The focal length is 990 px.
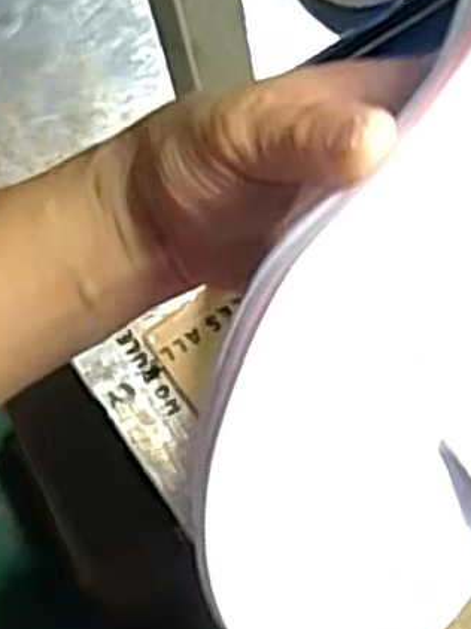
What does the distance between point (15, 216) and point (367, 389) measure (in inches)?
5.80

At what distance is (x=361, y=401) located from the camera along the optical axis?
284mm

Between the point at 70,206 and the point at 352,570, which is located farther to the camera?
the point at 70,206

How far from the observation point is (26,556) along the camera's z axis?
54.44 inches

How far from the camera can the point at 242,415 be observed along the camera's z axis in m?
0.266

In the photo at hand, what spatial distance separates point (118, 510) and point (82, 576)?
0.295ft

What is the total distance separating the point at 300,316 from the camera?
270 mm

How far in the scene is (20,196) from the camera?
0.365m

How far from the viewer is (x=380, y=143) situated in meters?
0.263

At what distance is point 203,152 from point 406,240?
0.073 m

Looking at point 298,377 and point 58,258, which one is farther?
point 58,258

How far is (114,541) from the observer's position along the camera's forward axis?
1231 mm

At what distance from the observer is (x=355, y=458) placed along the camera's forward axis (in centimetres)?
28.4

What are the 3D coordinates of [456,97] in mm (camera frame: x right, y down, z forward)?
(58, -57, 262)

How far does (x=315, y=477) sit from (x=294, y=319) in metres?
0.046

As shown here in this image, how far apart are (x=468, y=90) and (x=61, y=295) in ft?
0.548

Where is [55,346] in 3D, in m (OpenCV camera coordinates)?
(-0.066, 0.012, 0.377)

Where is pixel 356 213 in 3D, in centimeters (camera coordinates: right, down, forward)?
(3.3, -2.7, 26.8)

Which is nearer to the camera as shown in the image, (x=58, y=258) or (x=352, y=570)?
(x=352, y=570)

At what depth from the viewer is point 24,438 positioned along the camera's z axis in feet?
4.241

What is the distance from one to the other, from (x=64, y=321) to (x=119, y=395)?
360 mm
